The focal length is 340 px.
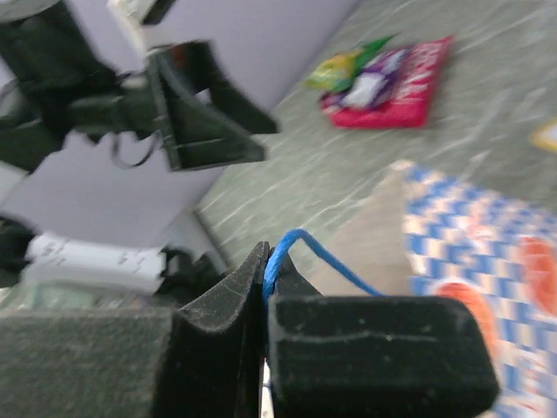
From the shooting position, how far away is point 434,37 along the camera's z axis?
645 millimetres

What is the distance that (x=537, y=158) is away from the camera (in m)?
0.45

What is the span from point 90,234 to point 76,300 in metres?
0.23

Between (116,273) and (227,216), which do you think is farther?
(227,216)

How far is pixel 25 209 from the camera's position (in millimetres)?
710

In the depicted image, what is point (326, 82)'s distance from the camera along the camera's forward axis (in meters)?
0.64

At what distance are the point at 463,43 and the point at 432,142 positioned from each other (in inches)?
8.08

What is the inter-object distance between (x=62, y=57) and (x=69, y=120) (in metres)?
0.06

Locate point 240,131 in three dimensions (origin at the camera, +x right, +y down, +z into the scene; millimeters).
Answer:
(-38, -64, 296)

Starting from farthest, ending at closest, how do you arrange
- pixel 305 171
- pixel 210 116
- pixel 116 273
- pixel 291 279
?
pixel 305 171, pixel 116 273, pixel 210 116, pixel 291 279

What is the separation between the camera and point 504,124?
49.6cm

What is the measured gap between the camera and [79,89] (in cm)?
31.6

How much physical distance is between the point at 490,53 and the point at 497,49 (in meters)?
0.01

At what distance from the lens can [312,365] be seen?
0.04 meters

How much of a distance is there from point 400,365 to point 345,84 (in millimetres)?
634

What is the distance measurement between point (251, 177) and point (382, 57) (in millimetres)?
374

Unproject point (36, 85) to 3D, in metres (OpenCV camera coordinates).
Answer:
(-0.222, -0.108, 0.302)

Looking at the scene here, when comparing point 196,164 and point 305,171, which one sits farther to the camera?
point 305,171

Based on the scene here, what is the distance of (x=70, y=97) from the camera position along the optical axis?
320 mm

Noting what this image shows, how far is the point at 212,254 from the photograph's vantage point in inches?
29.78

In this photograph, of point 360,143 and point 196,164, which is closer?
point 196,164

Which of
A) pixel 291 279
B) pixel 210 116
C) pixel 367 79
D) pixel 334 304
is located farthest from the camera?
pixel 367 79

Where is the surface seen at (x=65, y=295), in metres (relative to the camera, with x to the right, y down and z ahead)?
(-0.580, 0.235, 0.895)
